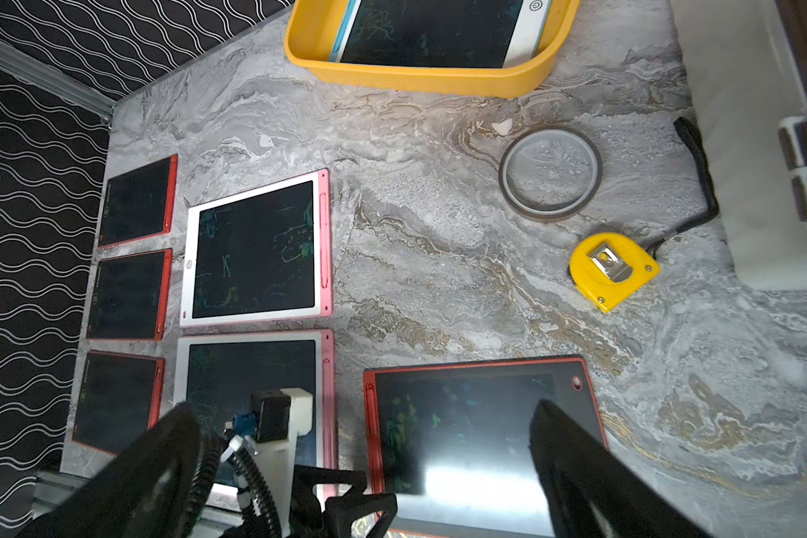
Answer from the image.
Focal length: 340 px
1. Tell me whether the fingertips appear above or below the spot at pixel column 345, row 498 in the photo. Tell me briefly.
The fingertips appear above the spot at pixel column 345, row 498 in the photo.
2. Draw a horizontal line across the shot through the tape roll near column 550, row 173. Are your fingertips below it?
Yes.
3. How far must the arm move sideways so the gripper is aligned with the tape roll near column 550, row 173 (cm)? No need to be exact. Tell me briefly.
Something like 19 centimetres right.
